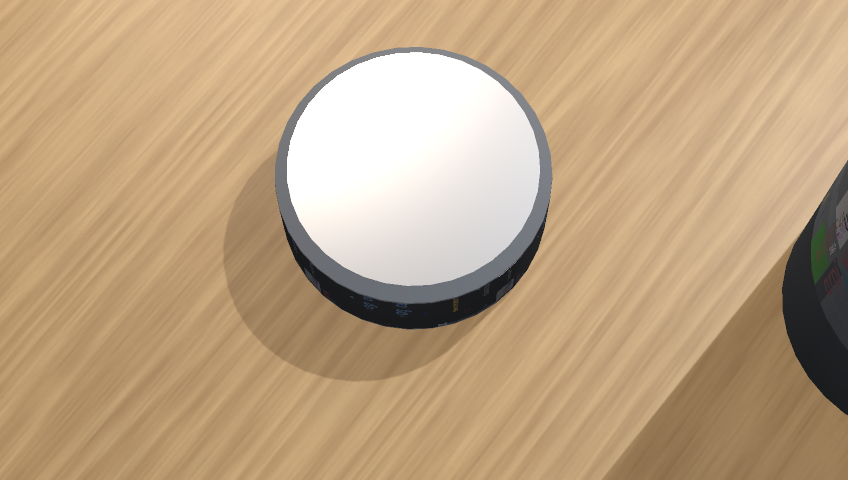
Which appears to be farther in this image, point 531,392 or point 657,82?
point 657,82

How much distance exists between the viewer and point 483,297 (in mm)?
468

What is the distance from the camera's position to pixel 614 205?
49.8 centimetres

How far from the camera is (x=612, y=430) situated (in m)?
0.472

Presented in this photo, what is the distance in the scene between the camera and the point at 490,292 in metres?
0.468

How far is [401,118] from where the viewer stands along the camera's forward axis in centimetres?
47.1

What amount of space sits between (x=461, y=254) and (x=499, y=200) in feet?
0.068

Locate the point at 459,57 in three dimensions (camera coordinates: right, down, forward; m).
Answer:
(0.011, -0.057, 0.480)

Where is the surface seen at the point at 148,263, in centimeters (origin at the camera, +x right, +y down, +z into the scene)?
(-8.8, 0.8, 49.2)

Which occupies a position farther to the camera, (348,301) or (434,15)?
(434,15)

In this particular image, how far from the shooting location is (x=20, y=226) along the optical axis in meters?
0.497

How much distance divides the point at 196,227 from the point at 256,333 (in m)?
0.041

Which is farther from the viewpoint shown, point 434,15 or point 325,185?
point 434,15

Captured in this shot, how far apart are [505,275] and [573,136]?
0.222 feet

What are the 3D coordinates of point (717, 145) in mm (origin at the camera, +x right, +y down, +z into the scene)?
(97, -31, 505)

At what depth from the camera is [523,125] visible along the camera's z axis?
470 millimetres

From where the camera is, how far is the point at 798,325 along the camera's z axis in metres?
0.470

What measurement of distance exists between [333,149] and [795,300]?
0.149 meters

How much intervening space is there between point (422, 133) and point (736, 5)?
5.09 inches

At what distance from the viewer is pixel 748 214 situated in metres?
0.497

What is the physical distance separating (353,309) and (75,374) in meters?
0.090
